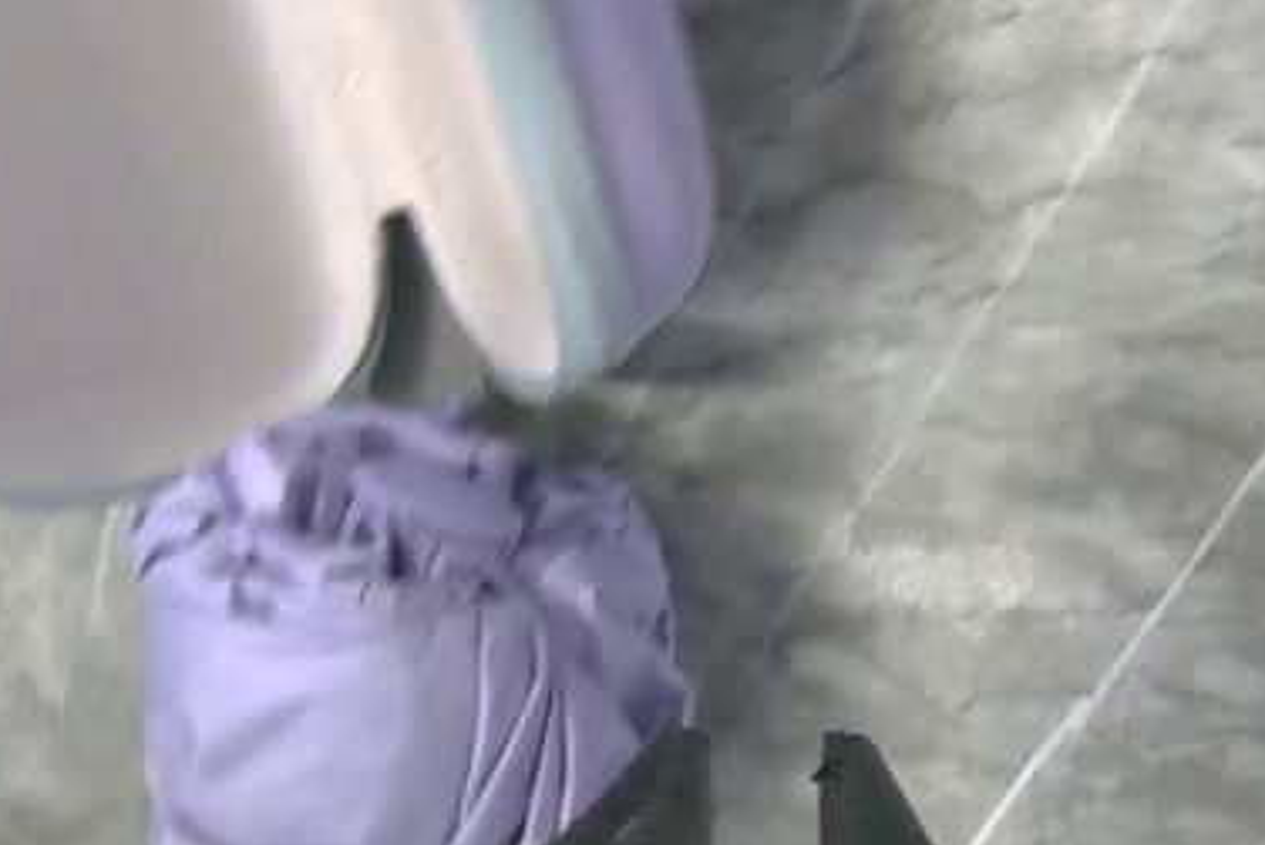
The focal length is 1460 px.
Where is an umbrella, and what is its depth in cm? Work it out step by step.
Location: (378, 685)
Edges: (148, 795), (639, 501)
Span in the image = √((639 − 148)² + (795 − 501)²) = 572 px
Physical span ≈ 7.2 cm
Depth = focal length × physical span ÷ span in the image = 1460 × 7.2 ÷ 572 = 18.4 cm
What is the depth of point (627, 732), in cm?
18.5
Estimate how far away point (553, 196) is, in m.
0.147
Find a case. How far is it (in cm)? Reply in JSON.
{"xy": [142, 112], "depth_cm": 20.3}
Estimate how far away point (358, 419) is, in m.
0.185
